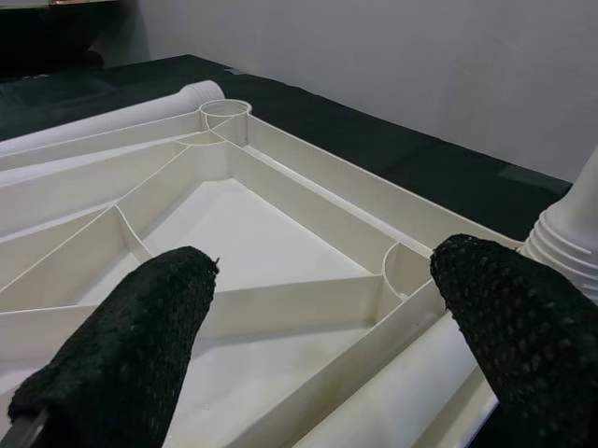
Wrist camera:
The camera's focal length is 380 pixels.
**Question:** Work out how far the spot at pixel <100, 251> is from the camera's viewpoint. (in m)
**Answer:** Approximately 0.231 meters.

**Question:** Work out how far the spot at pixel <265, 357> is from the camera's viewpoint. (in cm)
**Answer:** Approximately 18.8 centimeters.

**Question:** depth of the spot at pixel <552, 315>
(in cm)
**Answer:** Approximately 6.2 centimeters.

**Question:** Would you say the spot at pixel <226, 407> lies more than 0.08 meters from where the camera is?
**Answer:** Yes.

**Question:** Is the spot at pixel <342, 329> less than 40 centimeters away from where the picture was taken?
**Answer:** Yes.

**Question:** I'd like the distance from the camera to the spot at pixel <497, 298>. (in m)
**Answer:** Approximately 0.075 meters.

